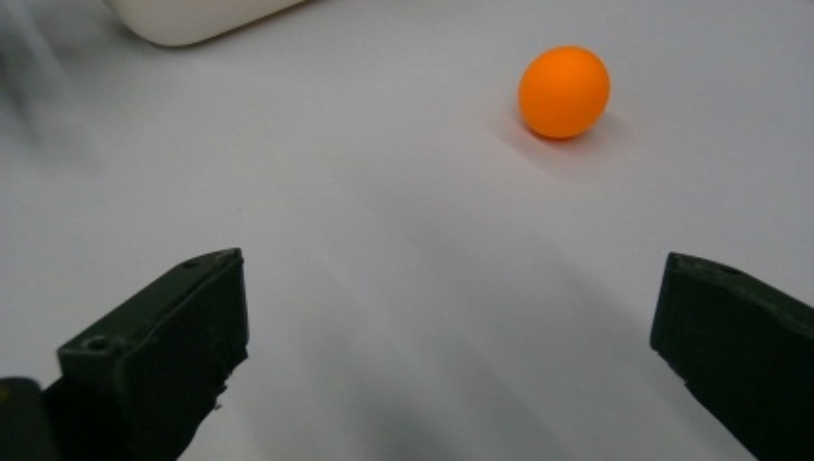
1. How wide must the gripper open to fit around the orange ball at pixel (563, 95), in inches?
Around 1.5 inches, I'd say.
